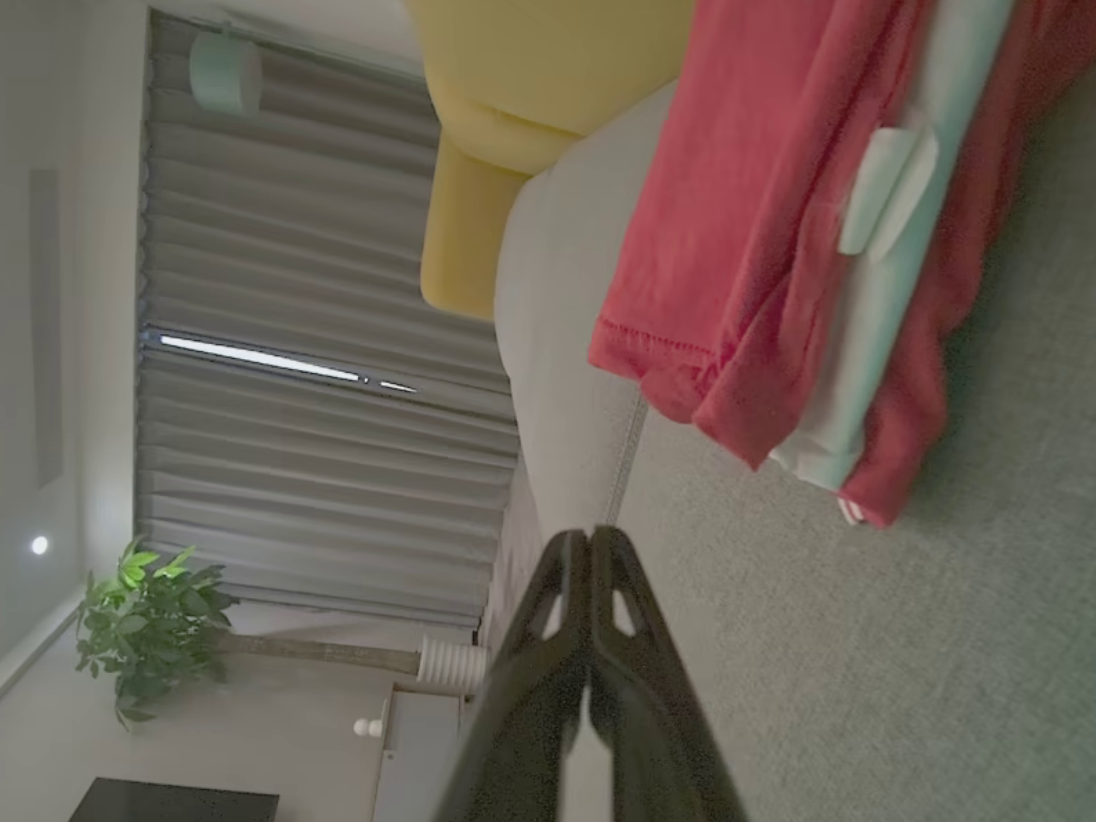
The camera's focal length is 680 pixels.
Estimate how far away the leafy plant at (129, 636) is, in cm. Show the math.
Real size ≈ 69.8 cm
Endpoints: (77, 664), (219, 588)
Size in pixels = √((219 − 77)² + (664 − 588)²) = 161 px
Distance = focal length × real size ÷ size in pixels = 680 × 69.8 ÷ 161 = 294.8 cm
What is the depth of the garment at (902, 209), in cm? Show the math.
Real size ≈ 1.8 cm
Endpoints: (853, 193), (936, 221)
Size in pixels = √((936 − 853)² + (221 − 193)²) = 88 px
Distance = focal length × real size ÷ size in pixels = 680 × 1.8 ÷ 88 = 13.9 cm
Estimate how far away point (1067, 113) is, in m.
0.145
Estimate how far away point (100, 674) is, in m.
3.180
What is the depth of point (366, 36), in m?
2.465
